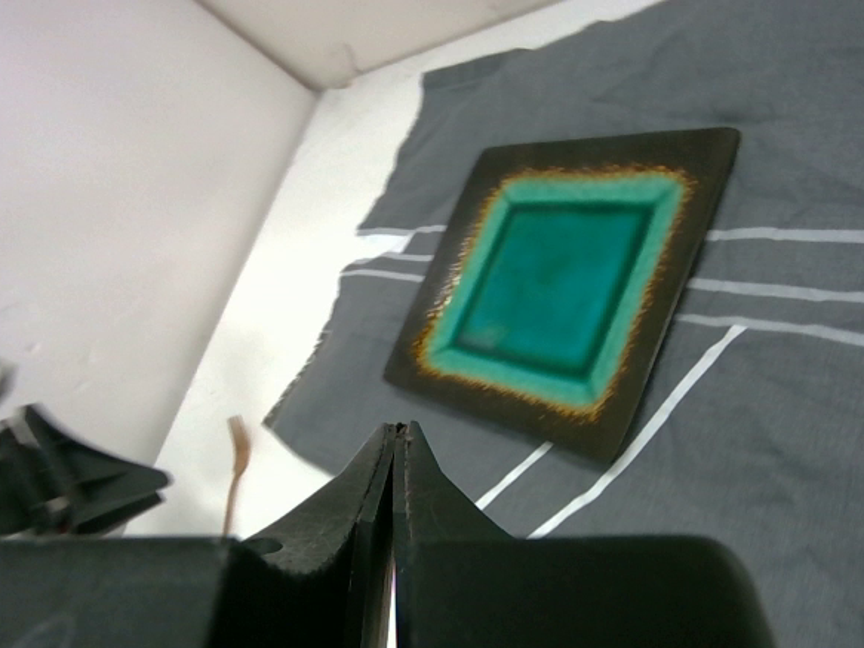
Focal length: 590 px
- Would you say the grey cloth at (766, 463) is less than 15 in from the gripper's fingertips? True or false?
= True.
